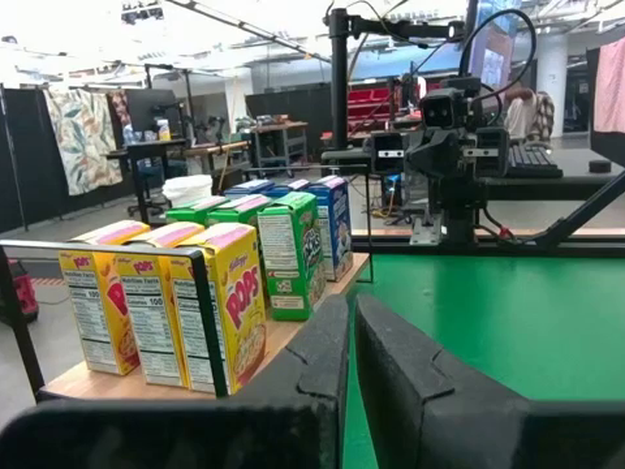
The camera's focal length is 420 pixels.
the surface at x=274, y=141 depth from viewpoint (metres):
5.2
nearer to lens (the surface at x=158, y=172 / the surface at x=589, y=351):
surface at x=589, y=351
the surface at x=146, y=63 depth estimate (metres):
5.0
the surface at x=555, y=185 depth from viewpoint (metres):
1.0
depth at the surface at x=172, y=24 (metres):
4.8
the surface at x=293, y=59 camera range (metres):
5.0
